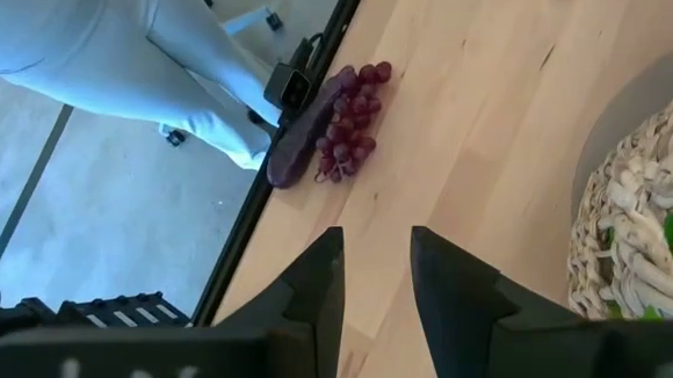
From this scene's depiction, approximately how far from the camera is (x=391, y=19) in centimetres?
45.2

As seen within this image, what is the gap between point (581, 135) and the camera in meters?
0.361

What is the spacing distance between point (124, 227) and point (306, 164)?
1.492 meters

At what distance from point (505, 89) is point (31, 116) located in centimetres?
238.2

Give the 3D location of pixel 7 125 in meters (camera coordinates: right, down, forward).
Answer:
(-1.767, -0.340, 2.007)

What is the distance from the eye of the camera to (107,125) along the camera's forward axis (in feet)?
5.840

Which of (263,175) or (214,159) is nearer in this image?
(263,175)

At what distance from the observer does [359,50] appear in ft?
1.512

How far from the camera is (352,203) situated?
17.04 inches

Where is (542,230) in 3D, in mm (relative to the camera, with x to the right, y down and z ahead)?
(201, 40, 360)

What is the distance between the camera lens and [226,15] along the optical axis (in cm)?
168.8

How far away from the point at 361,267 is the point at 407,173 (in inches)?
4.59

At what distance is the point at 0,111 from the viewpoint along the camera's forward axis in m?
2.048

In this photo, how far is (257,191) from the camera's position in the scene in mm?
487

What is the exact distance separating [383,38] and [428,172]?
177mm

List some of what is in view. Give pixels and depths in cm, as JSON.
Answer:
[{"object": "dark purple eggplant", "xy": [302, 138], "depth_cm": 43.3}]

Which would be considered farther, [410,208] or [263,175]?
[263,175]

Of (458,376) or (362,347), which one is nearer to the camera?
(458,376)
